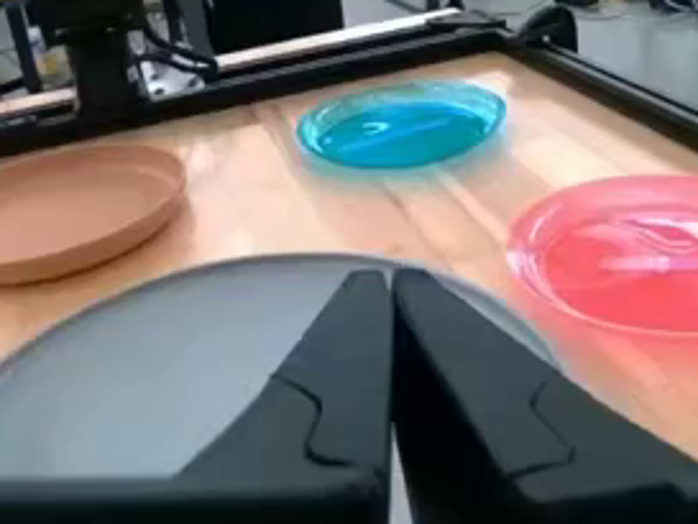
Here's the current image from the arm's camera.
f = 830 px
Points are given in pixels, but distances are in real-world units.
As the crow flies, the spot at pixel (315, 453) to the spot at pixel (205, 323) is 32 cm.
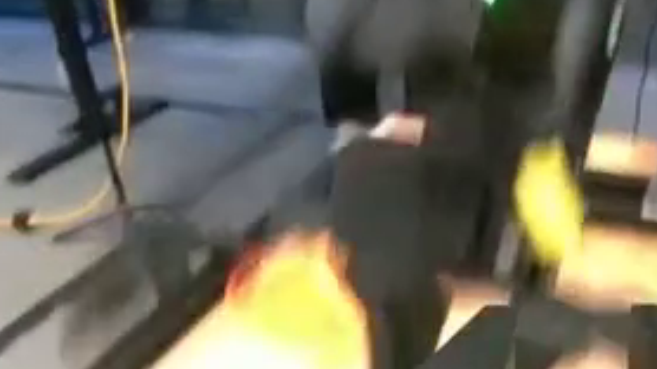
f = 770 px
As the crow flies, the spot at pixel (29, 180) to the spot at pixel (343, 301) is 248 cm.
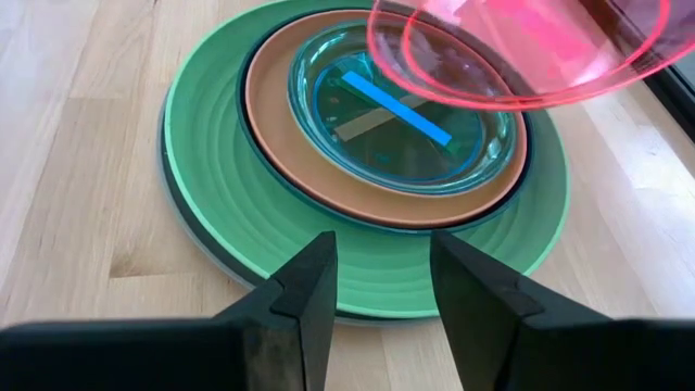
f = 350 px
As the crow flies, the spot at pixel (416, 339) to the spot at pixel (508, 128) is 15 cm.
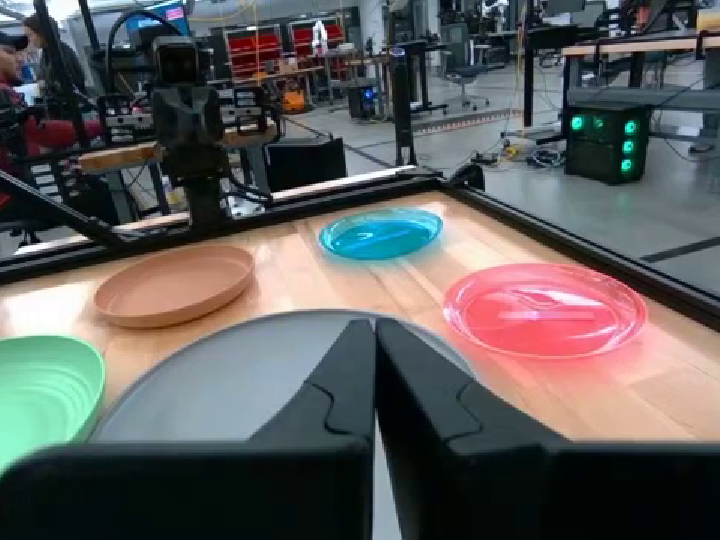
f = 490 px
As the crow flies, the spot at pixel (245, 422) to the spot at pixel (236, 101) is 40 cm.
